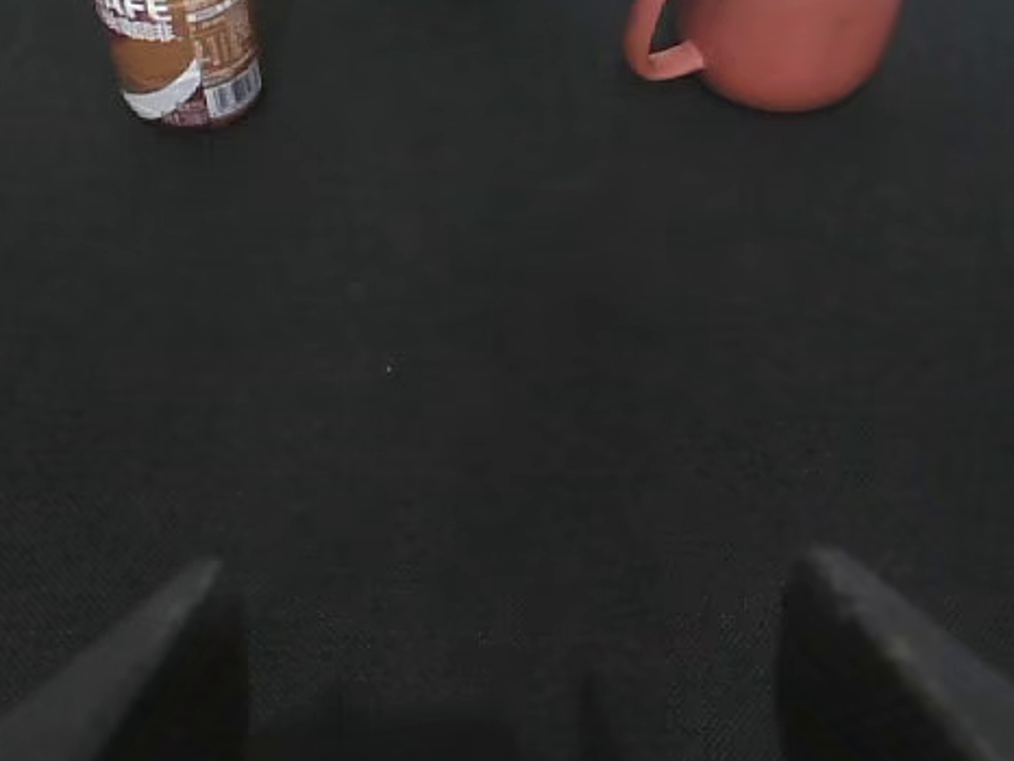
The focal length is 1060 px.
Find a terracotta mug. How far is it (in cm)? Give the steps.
Position in the image: (790, 16)
Edges: (629, 22), (893, 22)
Apparent size = 893 - 629 = 264 px
Physical size ≈ 9.7 cm
Depth = focal length × physical size / apparent size = 1060 × 9.7 / 264 = 38.9 cm
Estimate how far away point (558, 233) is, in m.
0.37
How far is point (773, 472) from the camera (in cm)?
31.1
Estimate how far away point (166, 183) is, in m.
0.38
